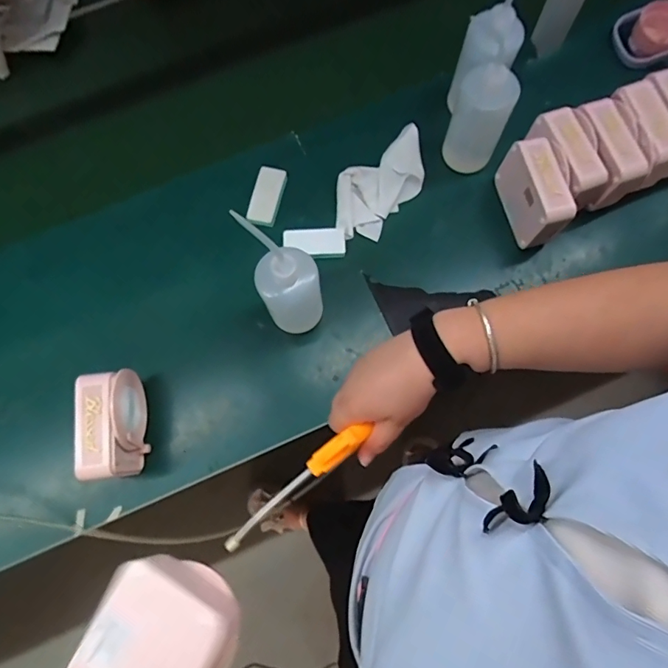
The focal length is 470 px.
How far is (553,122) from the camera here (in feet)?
2.063

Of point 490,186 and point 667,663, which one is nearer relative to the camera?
point 667,663

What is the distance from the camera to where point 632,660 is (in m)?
0.178

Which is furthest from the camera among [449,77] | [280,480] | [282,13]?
[280,480]

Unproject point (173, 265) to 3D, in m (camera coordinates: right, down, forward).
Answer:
(-0.240, -0.102, 0.704)

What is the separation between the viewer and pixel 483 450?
380mm

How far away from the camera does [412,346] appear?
40.9cm

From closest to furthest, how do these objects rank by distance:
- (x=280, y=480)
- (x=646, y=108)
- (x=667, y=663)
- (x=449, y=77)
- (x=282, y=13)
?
(x=667, y=663) → (x=646, y=108) → (x=449, y=77) → (x=282, y=13) → (x=280, y=480)

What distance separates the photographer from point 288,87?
904mm

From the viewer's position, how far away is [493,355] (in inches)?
15.28

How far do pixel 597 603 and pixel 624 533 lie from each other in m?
0.035

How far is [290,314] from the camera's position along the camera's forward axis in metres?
0.596

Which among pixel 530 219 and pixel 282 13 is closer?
pixel 530 219

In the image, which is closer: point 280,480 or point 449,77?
point 449,77

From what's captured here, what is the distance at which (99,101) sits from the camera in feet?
3.015

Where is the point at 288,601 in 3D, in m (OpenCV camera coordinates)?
(-0.120, 0.708, 1.246)

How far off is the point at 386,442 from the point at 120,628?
26.1cm

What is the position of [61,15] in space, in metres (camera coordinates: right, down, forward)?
(-0.465, -0.543, 0.802)

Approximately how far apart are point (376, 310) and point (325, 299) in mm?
75

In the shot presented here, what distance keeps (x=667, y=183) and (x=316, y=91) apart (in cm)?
61.8

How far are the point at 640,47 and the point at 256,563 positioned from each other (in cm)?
136.6

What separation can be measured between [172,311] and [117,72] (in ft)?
1.685

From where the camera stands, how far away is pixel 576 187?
0.620m
